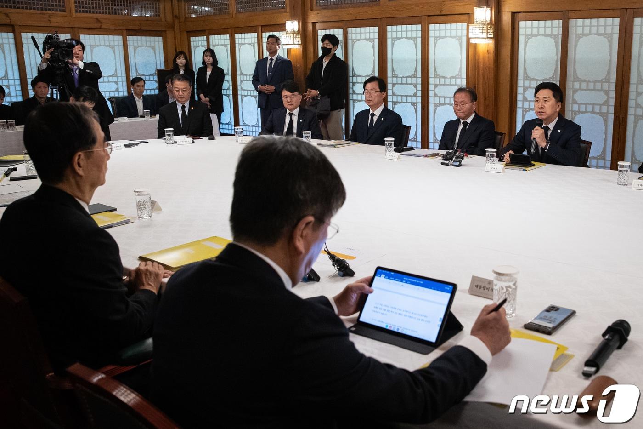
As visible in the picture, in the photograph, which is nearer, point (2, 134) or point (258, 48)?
point (2, 134)

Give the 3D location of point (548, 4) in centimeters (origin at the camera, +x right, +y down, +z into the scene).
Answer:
(231, -213, 616)

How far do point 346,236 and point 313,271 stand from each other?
0.52 metres

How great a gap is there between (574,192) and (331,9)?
5.47 metres

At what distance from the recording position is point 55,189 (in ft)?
5.74

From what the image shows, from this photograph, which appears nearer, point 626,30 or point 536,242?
point 536,242

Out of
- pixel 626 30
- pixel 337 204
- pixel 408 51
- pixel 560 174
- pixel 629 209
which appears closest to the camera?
pixel 337 204

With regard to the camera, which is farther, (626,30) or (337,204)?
(626,30)

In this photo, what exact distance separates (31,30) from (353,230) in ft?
26.0

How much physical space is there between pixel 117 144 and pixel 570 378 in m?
4.73

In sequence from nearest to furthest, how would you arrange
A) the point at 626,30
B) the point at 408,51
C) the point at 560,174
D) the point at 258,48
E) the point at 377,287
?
the point at 377,287, the point at 560,174, the point at 626,30, the point at 408,51, the point at 258,48

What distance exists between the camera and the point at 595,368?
4.55 feet

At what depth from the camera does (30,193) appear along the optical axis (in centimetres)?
349

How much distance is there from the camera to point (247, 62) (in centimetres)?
923

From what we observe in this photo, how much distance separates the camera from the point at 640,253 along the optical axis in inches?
90.0

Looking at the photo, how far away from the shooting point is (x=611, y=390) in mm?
1268

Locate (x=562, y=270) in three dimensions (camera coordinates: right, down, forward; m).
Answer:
(0.84, 0.19, 2.10)

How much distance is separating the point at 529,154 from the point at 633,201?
4.37ft

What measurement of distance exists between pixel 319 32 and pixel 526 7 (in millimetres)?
2917

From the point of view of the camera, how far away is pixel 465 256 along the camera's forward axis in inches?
89.1

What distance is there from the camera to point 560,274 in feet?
6.74

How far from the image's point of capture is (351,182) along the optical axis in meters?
3.65

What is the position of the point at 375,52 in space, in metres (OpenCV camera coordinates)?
(0.69, -2.07, 7.75)
